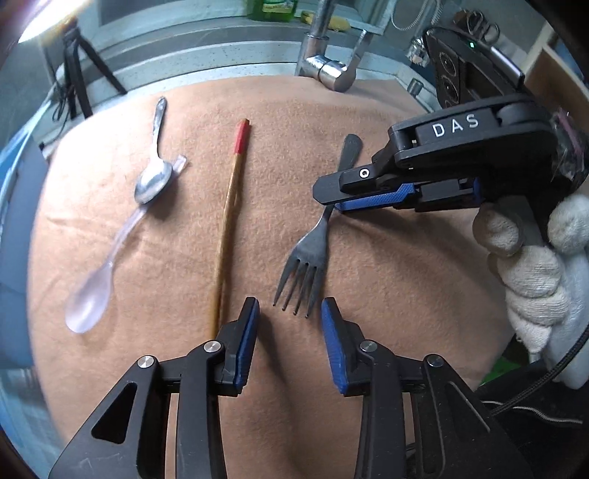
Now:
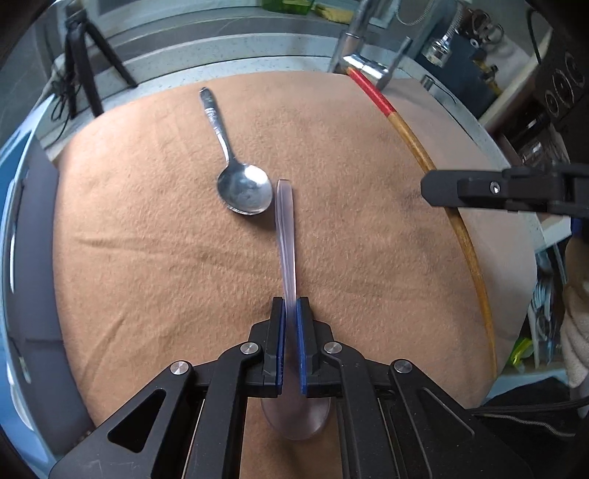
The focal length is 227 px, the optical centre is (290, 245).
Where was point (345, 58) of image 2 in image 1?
[308, 59]
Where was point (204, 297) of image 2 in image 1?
[106, 266]
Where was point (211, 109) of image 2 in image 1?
[158, 115]
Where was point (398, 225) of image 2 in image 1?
[298, 220]
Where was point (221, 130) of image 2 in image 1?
[158, 133]
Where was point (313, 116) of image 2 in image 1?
[243, 117]
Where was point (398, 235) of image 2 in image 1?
[294, 232]
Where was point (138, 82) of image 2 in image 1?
[127, 89]
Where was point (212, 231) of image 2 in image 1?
[124, 216]
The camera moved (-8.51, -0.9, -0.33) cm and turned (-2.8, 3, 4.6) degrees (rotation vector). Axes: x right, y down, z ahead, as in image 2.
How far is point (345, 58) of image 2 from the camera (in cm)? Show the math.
Same point in image 1: (308, 59)
Lens distortion: too large to triangulate
Estimated depth: about 22.6 cm
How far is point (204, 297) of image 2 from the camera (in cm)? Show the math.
Same point in image 1: (106, 266)
Lens distortion: too large to triangulate
Estimated depth: about 11.6 cm
